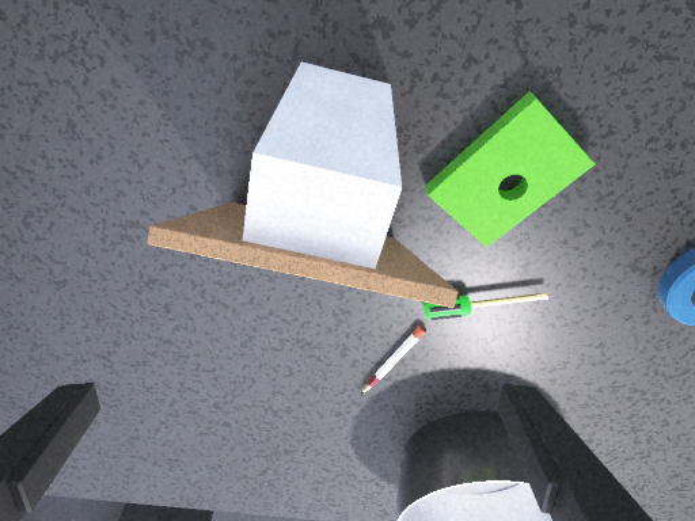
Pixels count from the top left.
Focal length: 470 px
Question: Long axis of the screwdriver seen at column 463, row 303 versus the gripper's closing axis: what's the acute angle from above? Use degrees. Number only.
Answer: 12

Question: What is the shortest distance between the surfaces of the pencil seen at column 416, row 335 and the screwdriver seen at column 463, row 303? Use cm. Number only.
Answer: 2.0

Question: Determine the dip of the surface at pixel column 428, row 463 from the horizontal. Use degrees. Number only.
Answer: 82

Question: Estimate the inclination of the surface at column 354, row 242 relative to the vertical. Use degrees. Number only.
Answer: 90

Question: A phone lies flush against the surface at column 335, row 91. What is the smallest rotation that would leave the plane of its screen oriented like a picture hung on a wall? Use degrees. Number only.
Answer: 0

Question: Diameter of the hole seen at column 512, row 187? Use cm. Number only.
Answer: 2.4

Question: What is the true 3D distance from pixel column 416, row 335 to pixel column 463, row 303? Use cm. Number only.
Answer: 6.7

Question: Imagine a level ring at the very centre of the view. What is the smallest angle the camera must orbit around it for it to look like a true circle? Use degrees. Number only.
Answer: 35

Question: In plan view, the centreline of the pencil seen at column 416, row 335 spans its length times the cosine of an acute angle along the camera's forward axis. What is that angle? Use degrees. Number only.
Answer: 26

